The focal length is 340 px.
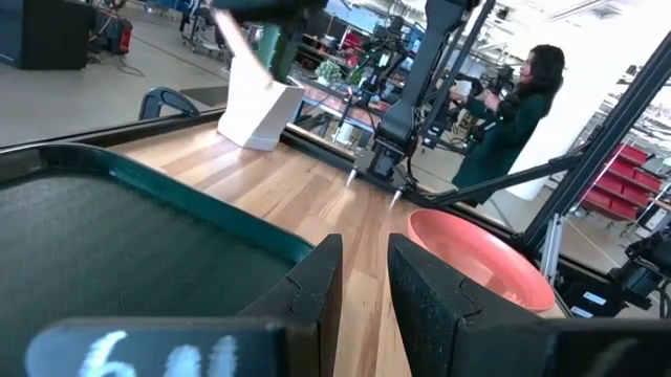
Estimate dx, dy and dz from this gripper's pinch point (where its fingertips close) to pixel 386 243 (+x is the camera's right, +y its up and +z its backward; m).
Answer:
(0.065, -0.061, -0.414)

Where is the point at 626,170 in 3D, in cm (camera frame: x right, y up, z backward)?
(353.8, 26.2, -411.5)

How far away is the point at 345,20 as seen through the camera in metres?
3.897

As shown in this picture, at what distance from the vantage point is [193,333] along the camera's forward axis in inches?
1.40

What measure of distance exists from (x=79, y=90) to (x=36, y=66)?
47.7 cm

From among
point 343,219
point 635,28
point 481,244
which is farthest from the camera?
point 635,28

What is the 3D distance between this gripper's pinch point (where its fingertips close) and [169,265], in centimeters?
26.5

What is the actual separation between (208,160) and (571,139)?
4382mm

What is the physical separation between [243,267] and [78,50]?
13.058ft

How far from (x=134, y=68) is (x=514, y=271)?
14.518 ft

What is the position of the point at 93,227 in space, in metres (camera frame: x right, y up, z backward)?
(-0.228, -0.034, -0.314)

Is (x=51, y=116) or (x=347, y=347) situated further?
(x=51, y=116)

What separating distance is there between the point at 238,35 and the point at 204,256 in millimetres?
216

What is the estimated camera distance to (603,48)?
3.596 meters

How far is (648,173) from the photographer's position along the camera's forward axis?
3.965 m

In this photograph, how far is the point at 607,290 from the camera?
696 mm

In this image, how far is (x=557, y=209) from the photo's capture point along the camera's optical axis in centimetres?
66.6

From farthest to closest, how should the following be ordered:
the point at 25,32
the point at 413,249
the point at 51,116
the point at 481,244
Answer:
the point at 25,32 > the point at 51,116 > the point at 481,244 > the point at 413,249

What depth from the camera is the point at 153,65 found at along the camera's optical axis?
418.3cm

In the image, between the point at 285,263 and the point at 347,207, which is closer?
the point at 285,263

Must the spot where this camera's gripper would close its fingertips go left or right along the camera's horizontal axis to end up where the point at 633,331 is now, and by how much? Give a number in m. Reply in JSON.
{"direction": "right", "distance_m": 0.021}

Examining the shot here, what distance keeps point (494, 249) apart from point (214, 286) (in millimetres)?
500

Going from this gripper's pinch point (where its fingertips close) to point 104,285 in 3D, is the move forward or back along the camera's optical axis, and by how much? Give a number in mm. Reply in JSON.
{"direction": "forward", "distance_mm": 158}

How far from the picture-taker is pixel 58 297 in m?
0.243

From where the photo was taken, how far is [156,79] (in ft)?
12.524

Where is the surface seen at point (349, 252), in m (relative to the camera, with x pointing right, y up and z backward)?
(0.016, -0.083, -0.458)

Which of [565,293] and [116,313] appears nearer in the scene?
[116,313]
